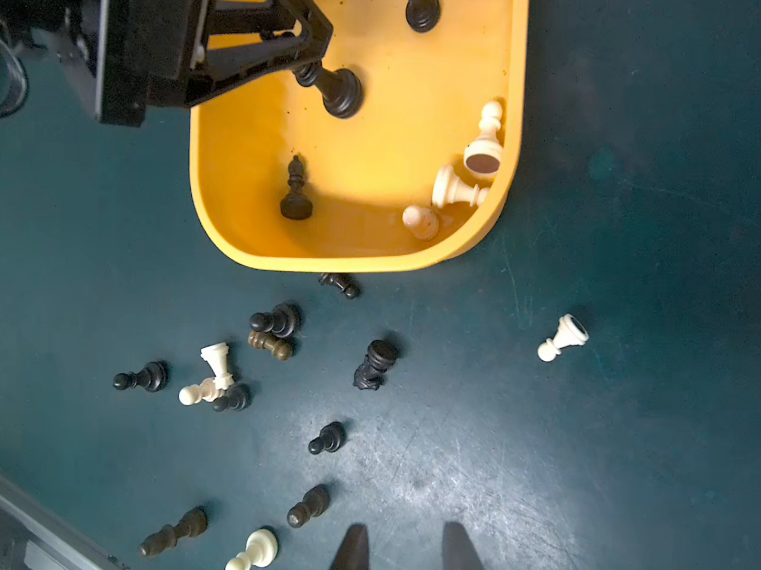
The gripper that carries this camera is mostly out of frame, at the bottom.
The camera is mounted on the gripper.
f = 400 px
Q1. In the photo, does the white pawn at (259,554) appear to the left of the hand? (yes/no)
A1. Yes.

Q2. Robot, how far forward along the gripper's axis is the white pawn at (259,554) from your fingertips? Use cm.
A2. 10.9

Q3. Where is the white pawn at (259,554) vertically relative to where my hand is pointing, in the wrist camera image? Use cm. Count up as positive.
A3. -15.5

